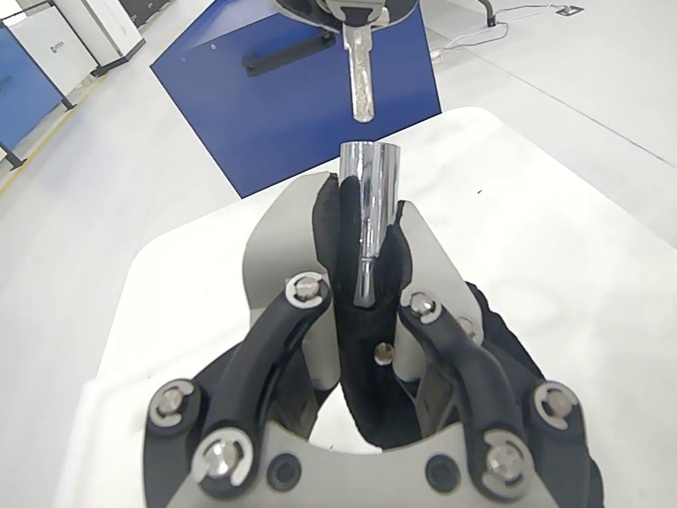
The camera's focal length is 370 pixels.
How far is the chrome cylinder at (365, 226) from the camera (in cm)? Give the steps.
True span ≈ 4.9 cm
Edge pixels: (361, 306), (370, 142)
Apparent span = √((370 - 361)² + (306 - 142)²) = 164 px
Distance from the camera = focal length × true span / apparent span = 370 × 4.9 / 164 = 11.1 cm
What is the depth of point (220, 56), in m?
0.542
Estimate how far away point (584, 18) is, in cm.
212.3
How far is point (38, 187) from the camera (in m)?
2.750
